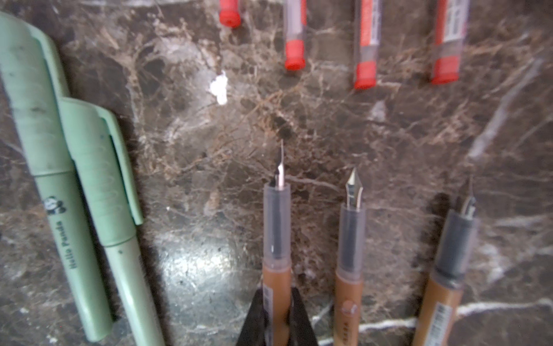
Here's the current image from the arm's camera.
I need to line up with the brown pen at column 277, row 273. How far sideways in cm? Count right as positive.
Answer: +0.2
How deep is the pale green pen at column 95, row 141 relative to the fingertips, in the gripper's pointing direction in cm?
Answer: 1.4
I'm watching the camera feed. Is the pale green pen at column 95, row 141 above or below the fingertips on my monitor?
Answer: above
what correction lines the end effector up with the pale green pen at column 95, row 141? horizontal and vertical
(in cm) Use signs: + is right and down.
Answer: (-7.1, -6.3)
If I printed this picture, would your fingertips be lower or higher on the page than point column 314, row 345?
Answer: higher
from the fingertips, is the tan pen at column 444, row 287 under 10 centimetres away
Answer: yes
